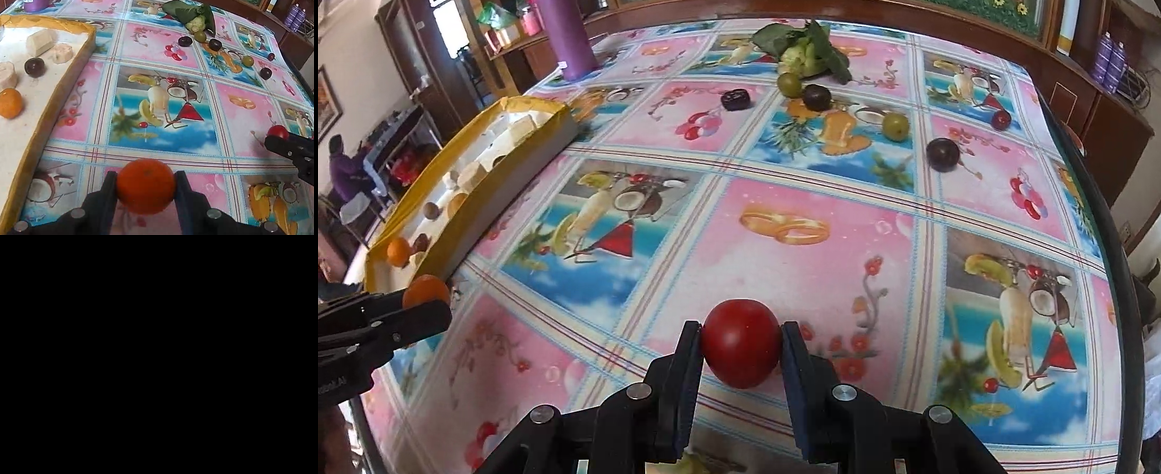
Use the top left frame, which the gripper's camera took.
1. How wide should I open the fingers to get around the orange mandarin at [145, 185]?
The orange mandarin at [145, 185] has a width of 0.032 m.
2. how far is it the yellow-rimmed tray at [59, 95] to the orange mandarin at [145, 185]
The direct distance between the yellow-rimmed tray at [59, 95] and the orange mandarin at [145, 185] works out to 0.125 m.
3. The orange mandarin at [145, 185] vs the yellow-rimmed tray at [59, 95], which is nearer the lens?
In the comparison between the orange mandarin at [145, 185] and the yellow-rimmed tray at [59, 95], the closer to the camera is the orange mandarin.
